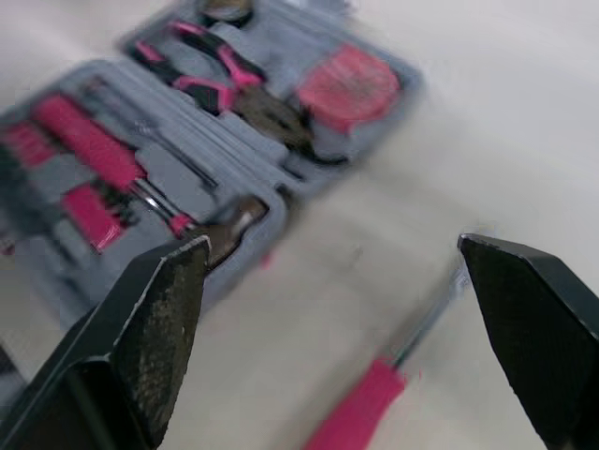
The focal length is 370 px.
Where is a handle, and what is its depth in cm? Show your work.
Position in the image: (348, 430)
Opposite edges: (341, 403), (374, 431)
Apparent size = √((374 − 341)² + (431 − 403)²) = 43 px
Physical size ≈ 1.8 cm
Depth = focal length × physical size / apparent size = 370 × 1.8 / 43 = 15.5 cm
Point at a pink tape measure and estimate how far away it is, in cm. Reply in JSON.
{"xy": [352, 89], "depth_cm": 22.4}
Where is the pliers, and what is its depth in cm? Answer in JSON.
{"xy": [269, 114], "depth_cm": 22.3}
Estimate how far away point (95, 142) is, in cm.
22.1
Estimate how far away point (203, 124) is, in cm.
22.2
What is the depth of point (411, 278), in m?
0.19
